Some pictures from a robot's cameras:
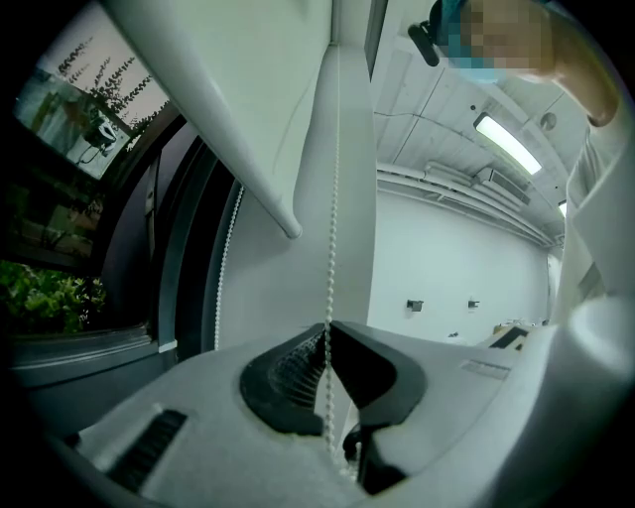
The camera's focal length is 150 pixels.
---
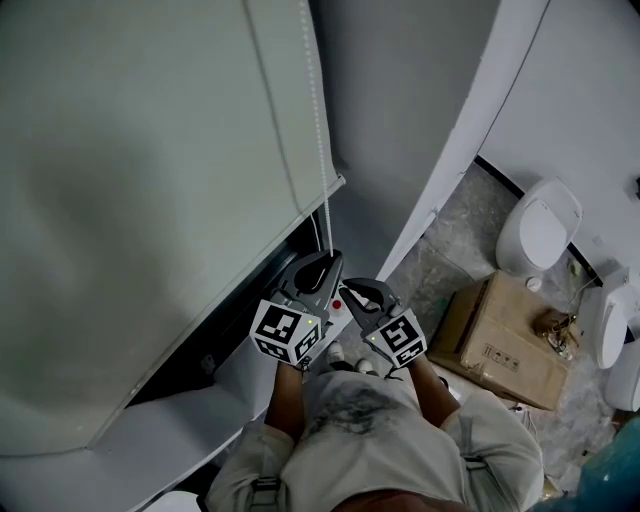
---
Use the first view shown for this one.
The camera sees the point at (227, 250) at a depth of 0.7 ft.
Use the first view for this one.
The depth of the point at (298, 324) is 0.6 ft.
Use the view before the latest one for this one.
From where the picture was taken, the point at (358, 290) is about 0.7 ft away.
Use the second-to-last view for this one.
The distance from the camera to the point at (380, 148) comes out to 5.0 ft.
